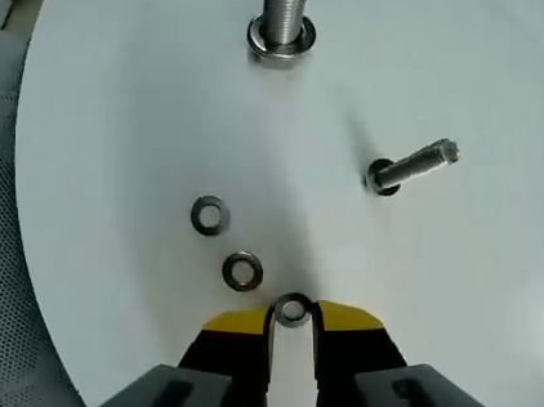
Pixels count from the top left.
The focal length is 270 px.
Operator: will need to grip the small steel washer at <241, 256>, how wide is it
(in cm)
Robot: 1.9 centimeters
